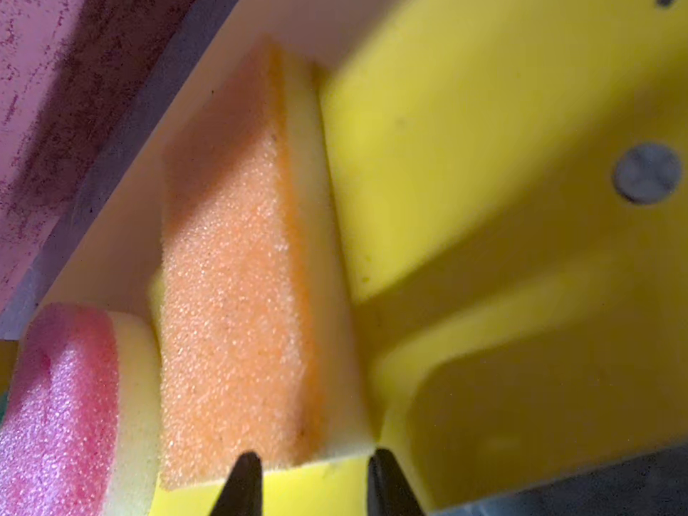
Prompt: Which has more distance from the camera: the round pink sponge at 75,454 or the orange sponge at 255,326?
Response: The round pink sponge.

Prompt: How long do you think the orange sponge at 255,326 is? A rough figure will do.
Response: 114 millimetres.

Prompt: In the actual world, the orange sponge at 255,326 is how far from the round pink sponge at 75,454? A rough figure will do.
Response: 97 millimetres.

